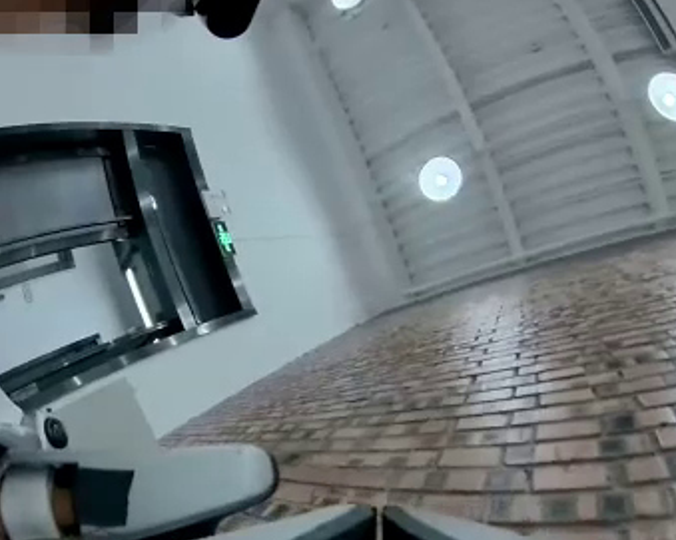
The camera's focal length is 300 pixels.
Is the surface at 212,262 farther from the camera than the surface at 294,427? Yep
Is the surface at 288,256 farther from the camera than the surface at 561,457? Yep
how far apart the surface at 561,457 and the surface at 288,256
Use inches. 119.3 in
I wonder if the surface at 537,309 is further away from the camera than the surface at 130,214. Nope
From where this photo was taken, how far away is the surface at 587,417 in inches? 14.7 in
